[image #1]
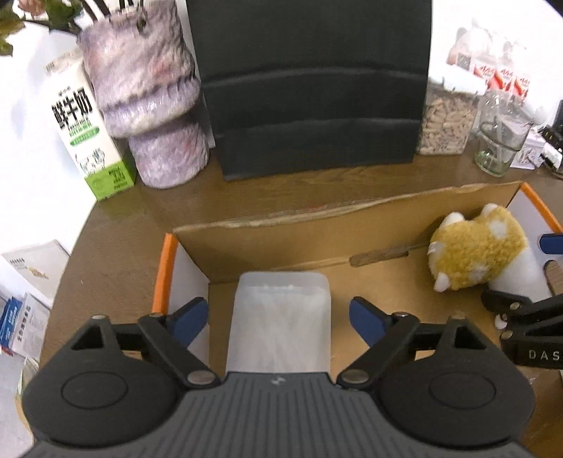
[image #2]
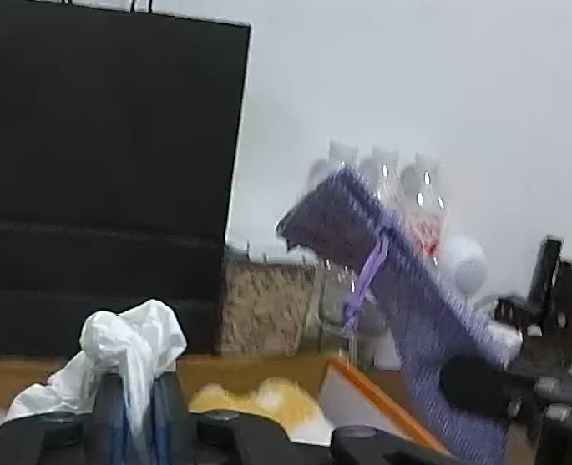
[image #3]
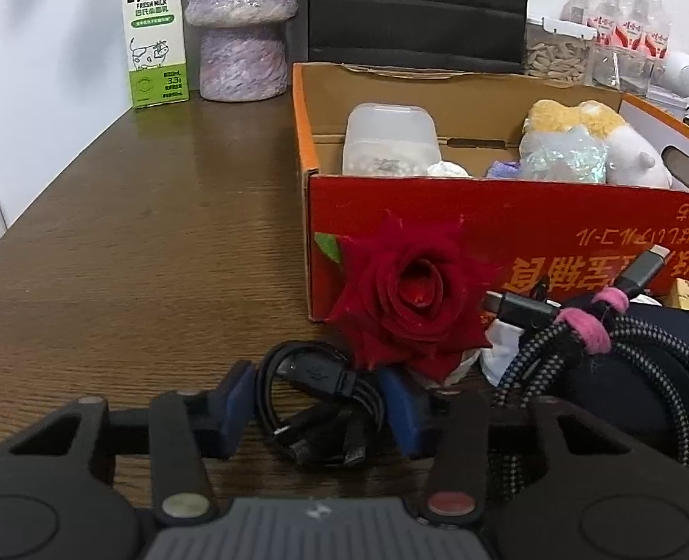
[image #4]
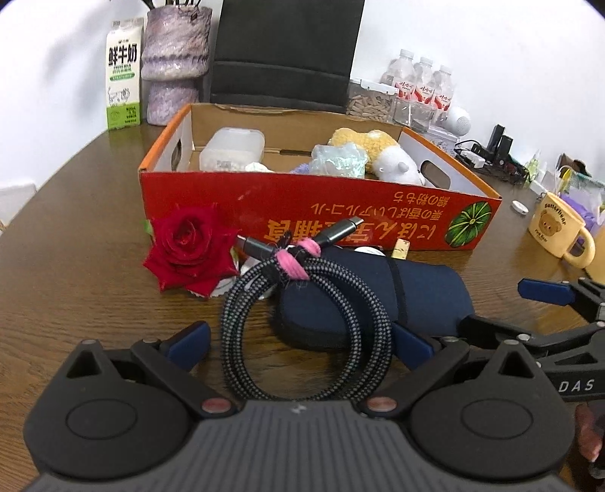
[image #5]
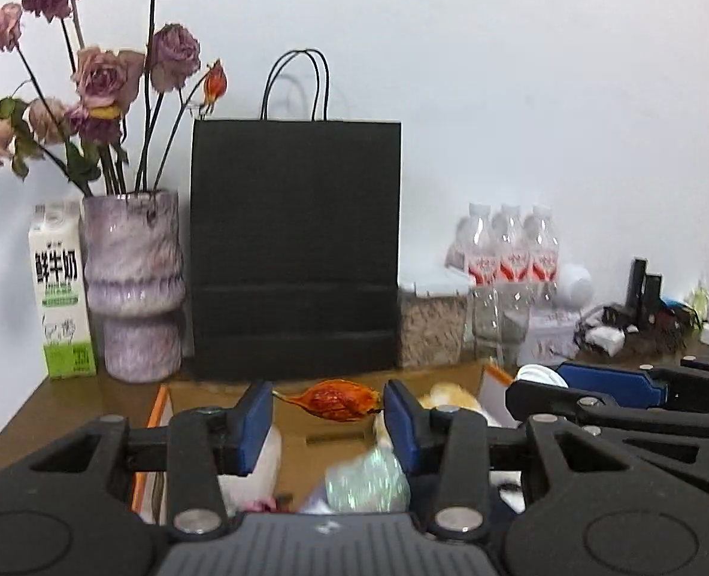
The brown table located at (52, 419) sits 0.41 meters from the camera.
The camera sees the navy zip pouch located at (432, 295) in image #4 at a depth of 0.17 meters.
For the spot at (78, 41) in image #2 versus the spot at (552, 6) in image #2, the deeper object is the spot at (552, 6) in image #2.
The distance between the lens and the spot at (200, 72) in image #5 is 0.55 meters.
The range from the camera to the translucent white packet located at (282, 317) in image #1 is 0.16 meters.
